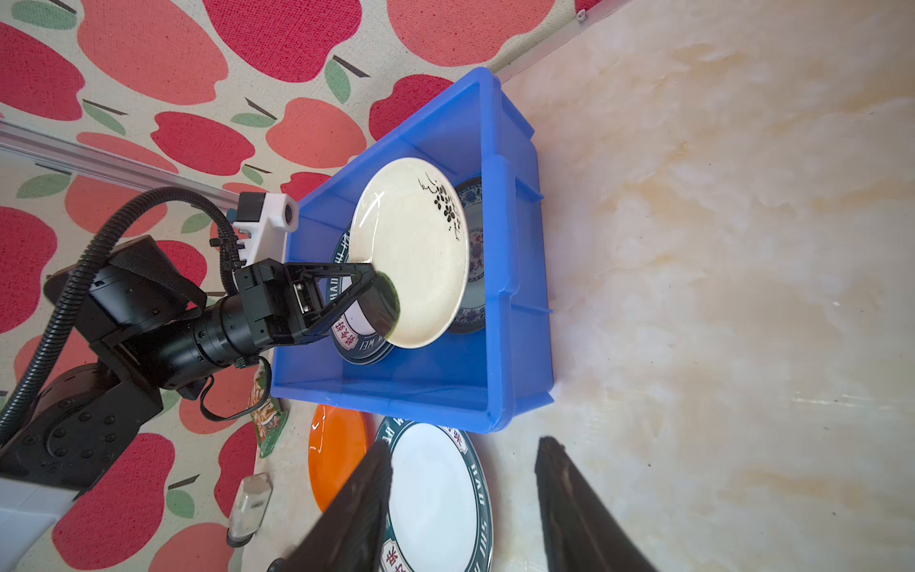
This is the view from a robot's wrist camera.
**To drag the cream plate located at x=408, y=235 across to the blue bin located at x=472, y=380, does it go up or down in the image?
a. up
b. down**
b.

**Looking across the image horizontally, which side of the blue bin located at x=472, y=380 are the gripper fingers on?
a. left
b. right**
a.

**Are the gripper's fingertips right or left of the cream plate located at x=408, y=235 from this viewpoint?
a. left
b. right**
b.

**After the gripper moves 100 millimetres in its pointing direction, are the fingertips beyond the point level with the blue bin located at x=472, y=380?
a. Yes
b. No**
b.

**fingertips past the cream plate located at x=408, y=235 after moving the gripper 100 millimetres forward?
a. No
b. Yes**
a.

